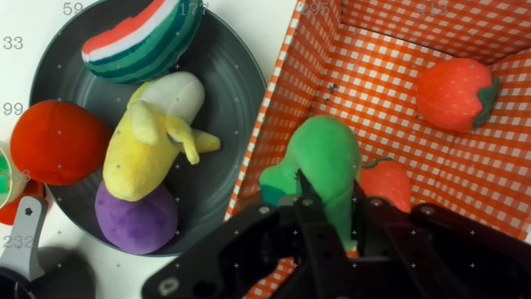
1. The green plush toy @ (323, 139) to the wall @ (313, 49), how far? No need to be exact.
Approximately 11 cm.
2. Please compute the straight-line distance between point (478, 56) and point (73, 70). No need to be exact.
Roughly 38 cm in a straight line.
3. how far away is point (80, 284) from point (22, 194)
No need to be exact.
~12 cm
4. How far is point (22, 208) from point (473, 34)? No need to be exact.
Looks like 41 cm.
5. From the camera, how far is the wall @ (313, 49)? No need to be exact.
Depth: 23 cm.
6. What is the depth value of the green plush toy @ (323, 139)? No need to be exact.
I'd estimate 15 cm.
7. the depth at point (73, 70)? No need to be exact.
The depth is 32 cm.
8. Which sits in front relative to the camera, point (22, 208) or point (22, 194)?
It looks like point (22, 208) is nearer.
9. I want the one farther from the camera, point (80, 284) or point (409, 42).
Point (80, 284) is further away.
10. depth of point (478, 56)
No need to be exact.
About 25 cm from the camera.
